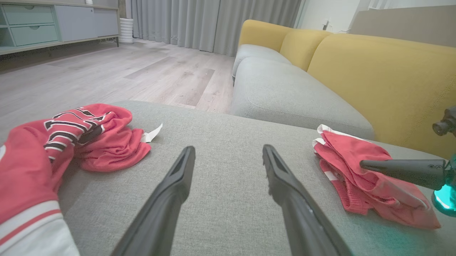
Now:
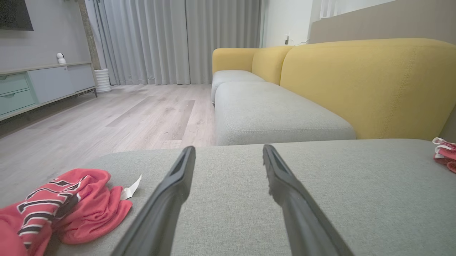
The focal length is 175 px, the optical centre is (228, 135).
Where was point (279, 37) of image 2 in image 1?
[317, 20]
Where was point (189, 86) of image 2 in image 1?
[211, 55]
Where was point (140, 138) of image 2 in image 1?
[155, 96]
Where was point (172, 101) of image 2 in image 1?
[192, 66]
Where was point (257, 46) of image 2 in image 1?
[291, 25]
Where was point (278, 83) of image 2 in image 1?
[306, 69]
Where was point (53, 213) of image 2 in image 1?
[77, 137]
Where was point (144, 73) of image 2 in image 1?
[168, 32]
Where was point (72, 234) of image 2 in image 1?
[91, 161]
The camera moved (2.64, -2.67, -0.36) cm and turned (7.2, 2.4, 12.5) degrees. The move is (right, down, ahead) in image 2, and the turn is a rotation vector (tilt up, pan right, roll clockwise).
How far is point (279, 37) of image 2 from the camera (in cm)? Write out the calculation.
Same point in image 1: (317, 20)
Lens distortion: small
Without the rotation = (317, 20) rotated by (-7.2, -2.4, -12.5) degrees = (280, 37)
Disparity in x = 280 − 279 = 1 px, too small to triangulate
Estimated depth ≈ 245.7 cm
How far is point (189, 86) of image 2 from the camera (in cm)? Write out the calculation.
Same point in image 1: (211, 55)
Lens distortion: small
Without the rotation = (211, 55) rotated by (-7.2, -2.4, -12.5) degrees = (191, 86)
Disparity in x = 191 − 189 = 2 px, too small to triangulate
Estimated depth ≈ 340.5 cm
